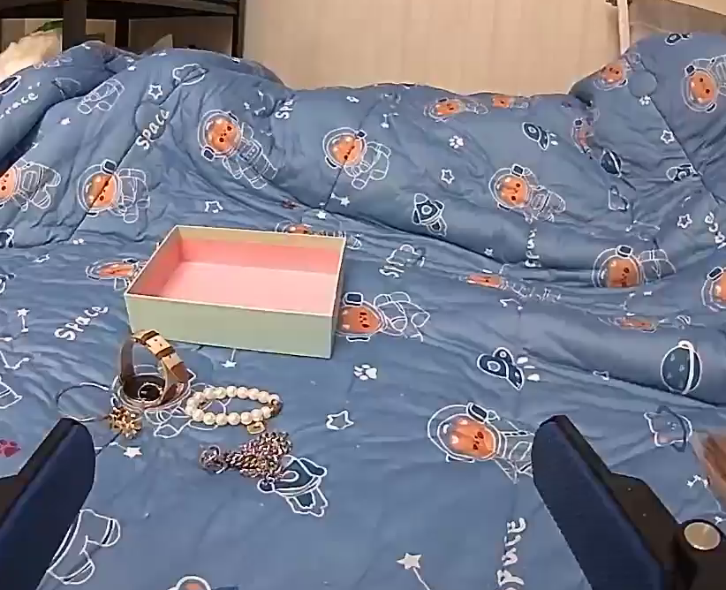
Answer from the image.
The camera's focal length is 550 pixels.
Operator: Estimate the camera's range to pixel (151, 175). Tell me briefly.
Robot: The camera is 724 millimeters from pixel (151, 175).
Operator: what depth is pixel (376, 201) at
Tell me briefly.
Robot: Pixel (376, 201) sits about 778 millimeters away.
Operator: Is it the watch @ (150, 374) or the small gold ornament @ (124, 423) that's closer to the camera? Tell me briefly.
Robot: The closer one is the small gold ornament.
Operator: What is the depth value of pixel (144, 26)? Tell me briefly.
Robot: About 1619 millimeters.
